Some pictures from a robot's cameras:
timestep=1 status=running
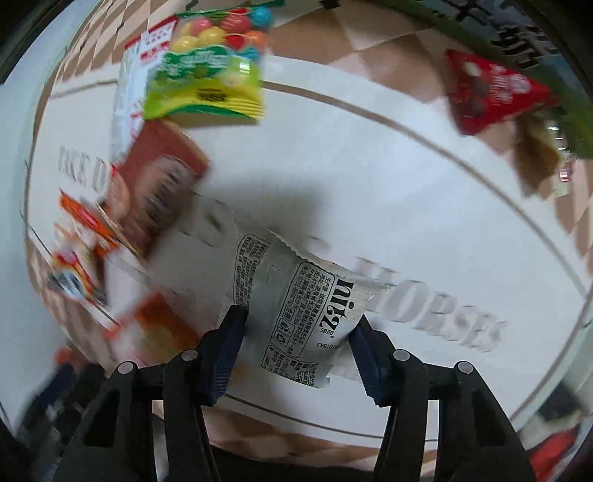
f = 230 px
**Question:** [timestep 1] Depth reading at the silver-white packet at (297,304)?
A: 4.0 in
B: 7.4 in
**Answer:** A

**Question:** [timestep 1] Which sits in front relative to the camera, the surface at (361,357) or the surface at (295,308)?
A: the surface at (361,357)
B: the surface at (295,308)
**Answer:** A

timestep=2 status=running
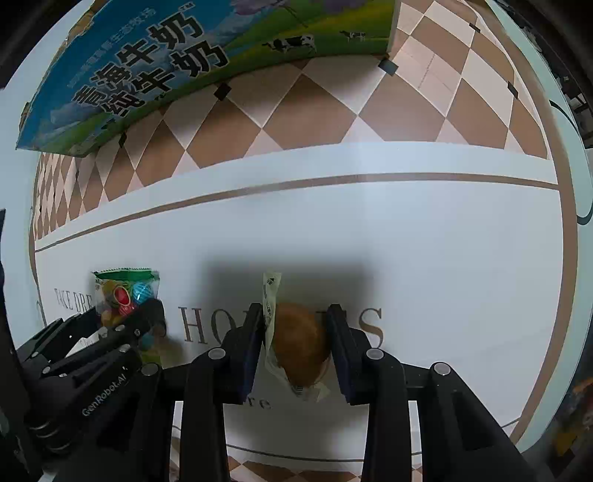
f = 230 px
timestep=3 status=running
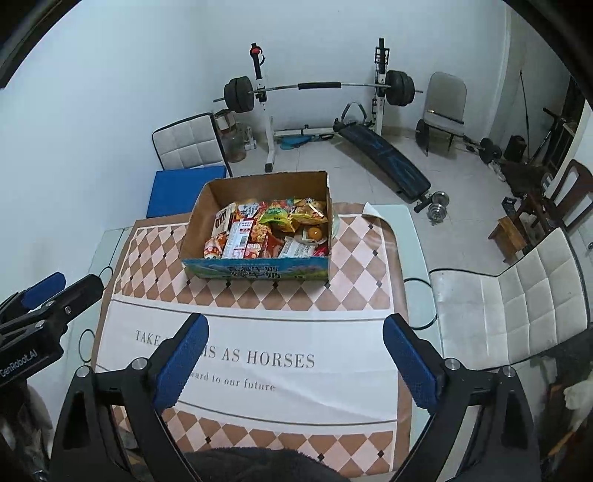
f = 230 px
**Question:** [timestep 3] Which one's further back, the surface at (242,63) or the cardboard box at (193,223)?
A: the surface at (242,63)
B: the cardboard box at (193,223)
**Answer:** A

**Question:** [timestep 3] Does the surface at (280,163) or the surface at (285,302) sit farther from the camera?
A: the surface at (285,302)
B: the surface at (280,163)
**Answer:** B

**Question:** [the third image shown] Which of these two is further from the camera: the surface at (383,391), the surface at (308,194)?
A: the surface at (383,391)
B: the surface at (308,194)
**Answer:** B

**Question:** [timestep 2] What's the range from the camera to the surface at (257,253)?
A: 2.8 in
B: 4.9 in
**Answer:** B

